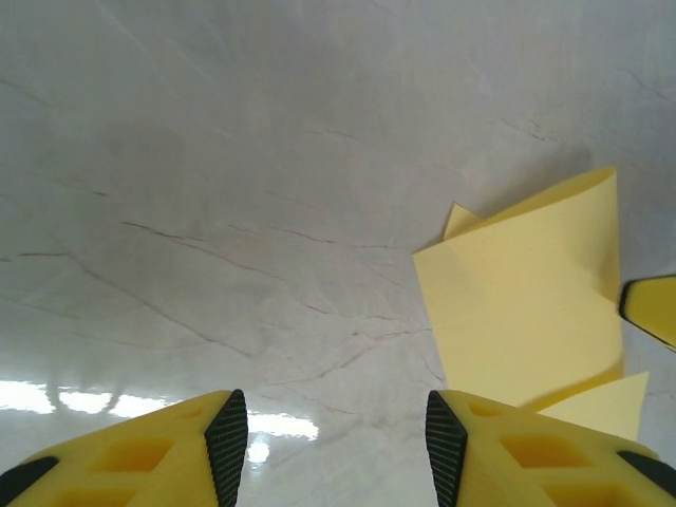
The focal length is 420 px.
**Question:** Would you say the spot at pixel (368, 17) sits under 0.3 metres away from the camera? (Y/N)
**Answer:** Y.

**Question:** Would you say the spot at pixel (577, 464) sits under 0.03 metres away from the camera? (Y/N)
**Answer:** N.

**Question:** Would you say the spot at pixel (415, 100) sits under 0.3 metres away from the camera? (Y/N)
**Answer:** Y.

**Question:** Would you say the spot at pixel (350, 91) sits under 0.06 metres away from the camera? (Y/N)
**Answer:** N.

